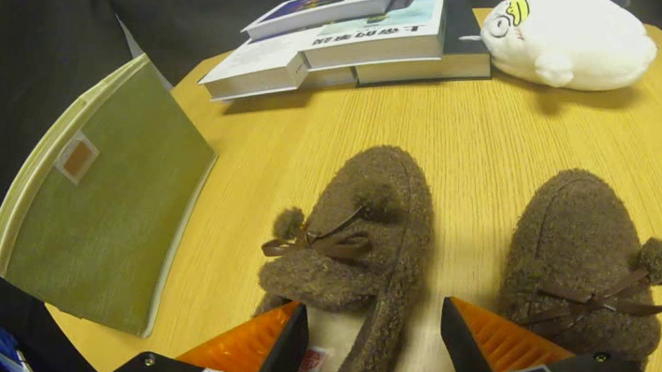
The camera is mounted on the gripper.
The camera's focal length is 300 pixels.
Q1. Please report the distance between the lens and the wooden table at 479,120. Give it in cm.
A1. 25 centimetres

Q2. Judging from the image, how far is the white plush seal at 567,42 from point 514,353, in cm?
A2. 28 centimetres

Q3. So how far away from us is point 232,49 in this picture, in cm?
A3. 75 centimetres

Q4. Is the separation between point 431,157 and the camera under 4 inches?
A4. No

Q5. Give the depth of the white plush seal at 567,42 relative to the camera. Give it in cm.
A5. 18 centimetres

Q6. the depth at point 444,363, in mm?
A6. 147 millimetres

